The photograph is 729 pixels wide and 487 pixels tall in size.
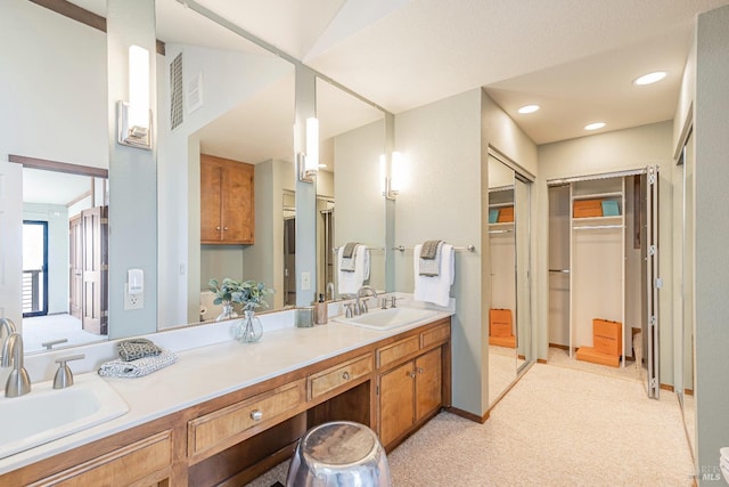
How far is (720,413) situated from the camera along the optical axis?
165 centimetres

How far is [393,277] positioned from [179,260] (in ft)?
6.11

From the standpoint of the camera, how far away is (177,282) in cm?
166

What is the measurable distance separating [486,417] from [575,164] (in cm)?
279

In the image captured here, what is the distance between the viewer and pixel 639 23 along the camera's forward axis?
1.77m

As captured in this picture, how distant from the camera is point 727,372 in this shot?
164 cm

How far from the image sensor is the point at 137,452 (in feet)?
3.27

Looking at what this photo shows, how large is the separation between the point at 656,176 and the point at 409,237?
2.36m

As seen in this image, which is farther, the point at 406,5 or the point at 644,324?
the point at 644,324

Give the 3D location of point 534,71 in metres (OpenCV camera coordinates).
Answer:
(1.16, -1.17, 2.29)

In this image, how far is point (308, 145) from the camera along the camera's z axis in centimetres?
230

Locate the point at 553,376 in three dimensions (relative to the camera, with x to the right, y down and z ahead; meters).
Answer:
(1.92, 1.36, 3.43)

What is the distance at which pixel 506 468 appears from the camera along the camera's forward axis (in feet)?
6.63

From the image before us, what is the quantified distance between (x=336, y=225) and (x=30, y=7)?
187 centimetres

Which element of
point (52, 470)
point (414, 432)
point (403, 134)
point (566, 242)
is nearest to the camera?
point (52, 470)

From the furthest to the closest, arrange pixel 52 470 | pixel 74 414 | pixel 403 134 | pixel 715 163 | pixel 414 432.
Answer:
pixel 403 134, pixel 414 432, pixel 715 163, pixel 74 414, pixel 52 470

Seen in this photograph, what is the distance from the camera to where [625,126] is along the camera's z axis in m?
3.29

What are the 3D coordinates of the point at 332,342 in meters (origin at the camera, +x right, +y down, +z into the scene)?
(-0.17, 0.53, 1.81)

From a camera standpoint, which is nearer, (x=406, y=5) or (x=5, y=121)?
(x=5, y=121)

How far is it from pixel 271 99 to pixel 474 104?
1494 millimetres

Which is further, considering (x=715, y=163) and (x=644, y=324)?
(x=644, y=324)

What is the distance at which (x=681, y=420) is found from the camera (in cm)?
255

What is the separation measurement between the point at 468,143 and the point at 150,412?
249 centimetres
